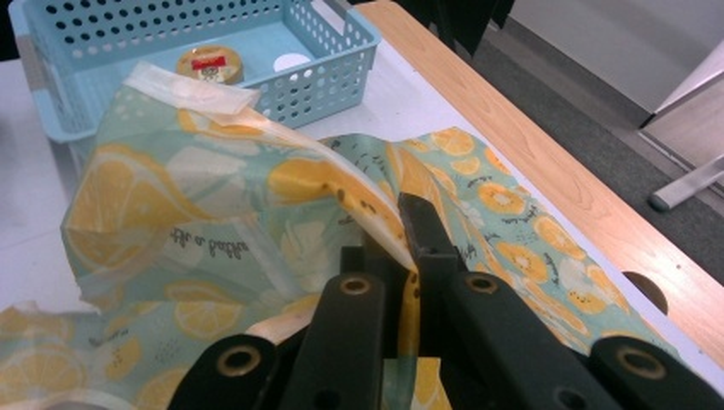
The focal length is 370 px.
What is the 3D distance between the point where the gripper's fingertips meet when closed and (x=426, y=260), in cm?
3.3

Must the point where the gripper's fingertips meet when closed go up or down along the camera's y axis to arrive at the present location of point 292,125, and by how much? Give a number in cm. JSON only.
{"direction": "up", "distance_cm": 9.3}

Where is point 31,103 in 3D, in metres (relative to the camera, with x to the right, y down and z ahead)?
(-0.343, -0.107, 0.384)

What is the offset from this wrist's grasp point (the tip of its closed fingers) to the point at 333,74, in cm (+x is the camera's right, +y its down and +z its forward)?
(-3.5, -13.8, 25.4)

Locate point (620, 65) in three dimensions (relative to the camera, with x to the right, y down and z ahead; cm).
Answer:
(102.0, -54.9, 144.0)

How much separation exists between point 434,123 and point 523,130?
122 mm

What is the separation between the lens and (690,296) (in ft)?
1.157

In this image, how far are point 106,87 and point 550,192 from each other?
1.657 ft

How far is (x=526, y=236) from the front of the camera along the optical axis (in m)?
0.334

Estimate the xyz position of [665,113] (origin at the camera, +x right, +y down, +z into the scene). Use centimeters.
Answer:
(124.5, -37.6, 150.1)

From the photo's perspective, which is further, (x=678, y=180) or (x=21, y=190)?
(x=678, y=180)

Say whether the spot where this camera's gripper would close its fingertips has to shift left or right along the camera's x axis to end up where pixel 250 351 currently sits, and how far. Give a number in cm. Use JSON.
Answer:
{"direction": "left", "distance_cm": 2.7}

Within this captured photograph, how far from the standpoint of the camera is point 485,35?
174.2 centimetres

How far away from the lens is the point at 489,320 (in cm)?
6.2

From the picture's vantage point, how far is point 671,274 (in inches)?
14.37

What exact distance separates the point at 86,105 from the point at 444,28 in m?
1.331

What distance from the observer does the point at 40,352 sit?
0.745 feet

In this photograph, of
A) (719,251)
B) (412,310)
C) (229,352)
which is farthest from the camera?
(719,251)

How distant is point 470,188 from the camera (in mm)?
363

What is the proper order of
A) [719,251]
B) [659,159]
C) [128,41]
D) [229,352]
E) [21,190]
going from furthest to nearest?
[659,159] > [719,251] > [128,41] > [21,190] > [229,352]

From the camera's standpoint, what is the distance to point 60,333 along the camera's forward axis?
237 millimetres

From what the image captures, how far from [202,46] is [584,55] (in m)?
1.640

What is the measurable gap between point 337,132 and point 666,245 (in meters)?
0.367

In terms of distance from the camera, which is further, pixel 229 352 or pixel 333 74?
pixel 333 74

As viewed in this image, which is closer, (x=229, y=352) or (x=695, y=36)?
(x=229, y=352)

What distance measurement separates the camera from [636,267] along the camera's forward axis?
36.5 centimetres

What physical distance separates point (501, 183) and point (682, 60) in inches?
55.94
